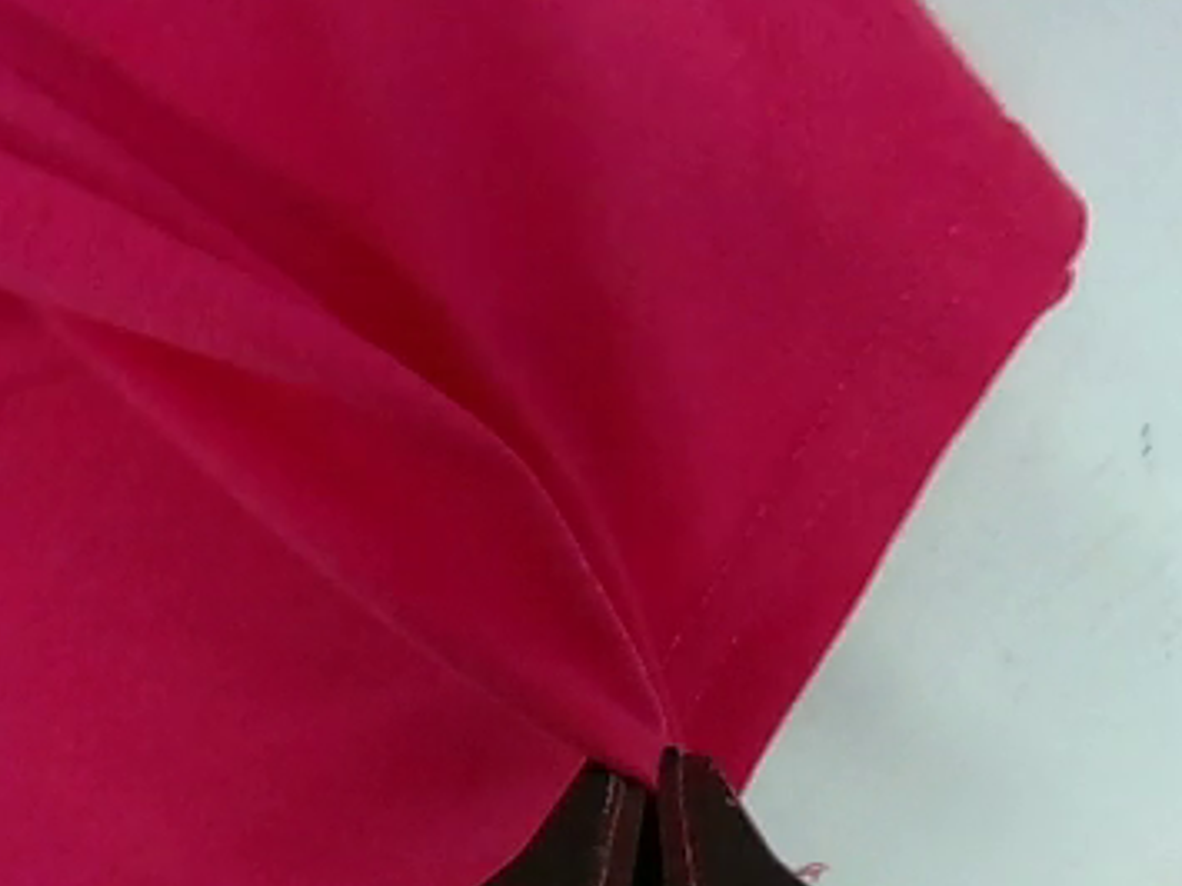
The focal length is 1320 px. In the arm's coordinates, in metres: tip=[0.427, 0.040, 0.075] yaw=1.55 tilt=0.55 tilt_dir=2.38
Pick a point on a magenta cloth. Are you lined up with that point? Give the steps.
Magenta cloth: pixel (294, 328)
Going straight down, the gripper lands at: (517, 587)
Offset right in the image ≈ -0.026 m
Offset up in the image ≈ 0.040 m
Image right, in the arm's axes = (cos(yaw), sin(yaw)) = (cos(1.55), sin(1.55)) = (0.021, 1.000)
Image up, in the arm's axes = (-sin(yaw), cos(yaw)) = (-1.000, 0.021)
Move = offset right * image right + offset up * image up = -0.026 * (0.021, 1.000) + 0.040 * (-1.000, 0.021) = (-0.041, -0.025) m
Goal = tip + move = (0.427, 0.040) + (-0.041, -0.025) = (0.386, 0.015) m
Distance to move = sqrt((-0.041)^2 + (-0.025)^2) = 0.048 m
Lined up (within 0.02 m)? 0.048 >= 0.02, so no
